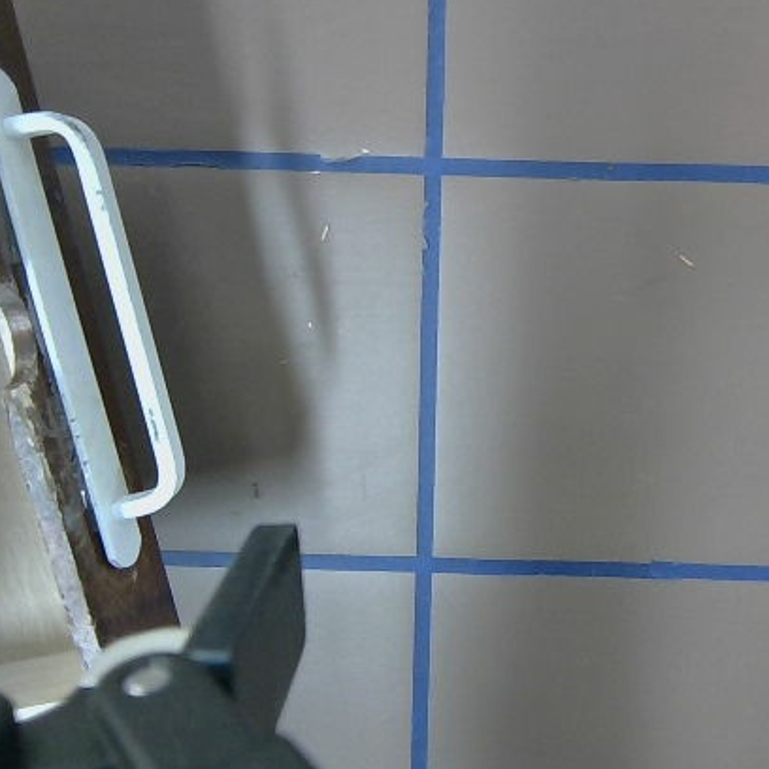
**Question:** To line the hand up with the handle located at (10, 127), how far left or right, and how far up or down?
**Answer:** 20.6 centimetres left and 7.8 centimetres up.

**Question:** would 10 centimetres of forward travel leave the gripper short of the handle located at (10, 127)
(yes/no)
**Answer:** Yes.

